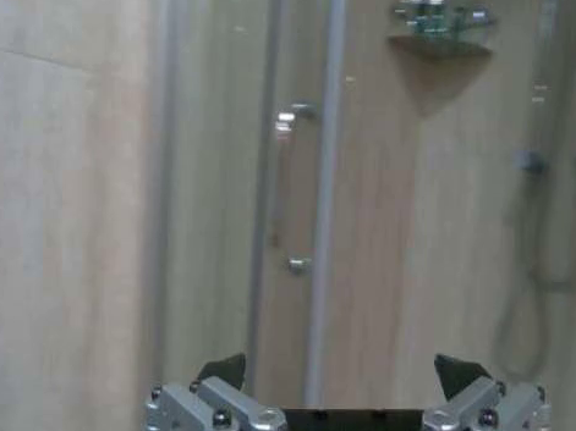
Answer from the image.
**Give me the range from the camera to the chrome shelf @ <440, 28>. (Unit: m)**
Looks like 1.117 metres.

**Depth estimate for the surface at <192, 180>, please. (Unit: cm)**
Roughly 84.7 centimetres from the viewpoint.

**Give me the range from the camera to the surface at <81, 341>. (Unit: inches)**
Approximately 30.7 inches.

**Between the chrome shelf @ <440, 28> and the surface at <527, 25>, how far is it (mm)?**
It comes to 223 millimetres.

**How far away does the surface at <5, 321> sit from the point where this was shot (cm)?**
Roughly 71.2 centimetres from the viewpoint.

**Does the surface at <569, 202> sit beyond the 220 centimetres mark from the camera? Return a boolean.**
false

